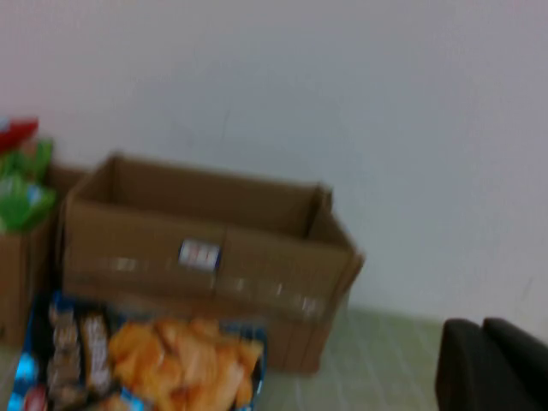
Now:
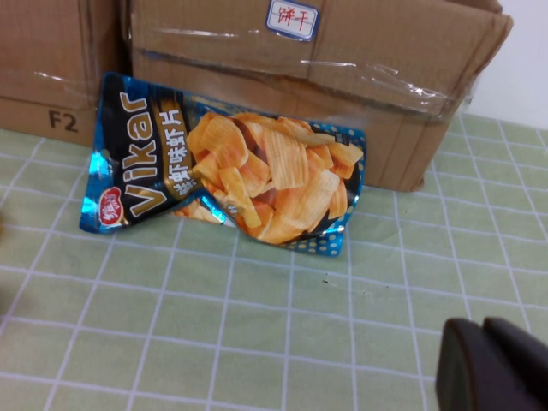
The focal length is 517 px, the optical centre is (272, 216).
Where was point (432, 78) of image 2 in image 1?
[311, 296]
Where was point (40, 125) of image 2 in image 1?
out of view
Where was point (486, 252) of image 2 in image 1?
out of view
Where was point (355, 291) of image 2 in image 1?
out of view
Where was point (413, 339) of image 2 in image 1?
out of view
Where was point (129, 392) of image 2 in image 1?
out of view
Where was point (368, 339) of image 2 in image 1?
out of view
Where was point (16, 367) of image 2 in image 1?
out of view
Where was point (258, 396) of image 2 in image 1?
out of view
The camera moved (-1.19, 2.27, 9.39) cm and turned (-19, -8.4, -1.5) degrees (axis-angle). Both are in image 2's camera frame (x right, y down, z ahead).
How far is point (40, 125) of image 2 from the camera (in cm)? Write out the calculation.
In image 1: out of view, so can't triangulate
Depth by eye ≈ 47.7 cm
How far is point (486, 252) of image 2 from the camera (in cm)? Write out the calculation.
In image 1: out of view, so can't triangulate
Depth by eye ≈ 47.0 cm
